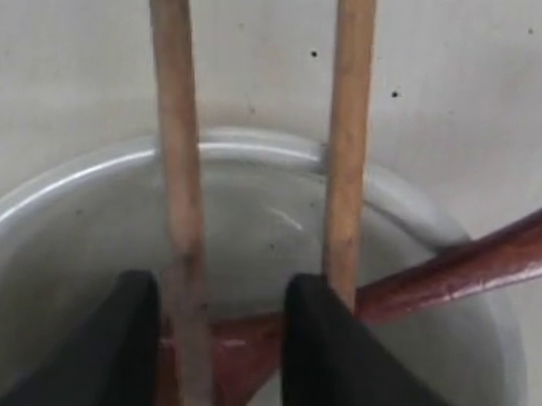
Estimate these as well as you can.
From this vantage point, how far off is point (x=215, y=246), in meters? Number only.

0.192

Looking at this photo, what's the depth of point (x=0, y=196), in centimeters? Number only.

18.4

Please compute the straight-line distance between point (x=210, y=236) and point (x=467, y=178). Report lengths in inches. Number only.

2.7

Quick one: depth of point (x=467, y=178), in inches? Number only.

8.1

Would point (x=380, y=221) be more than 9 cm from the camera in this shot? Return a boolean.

true

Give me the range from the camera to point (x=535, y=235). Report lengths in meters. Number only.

0.138

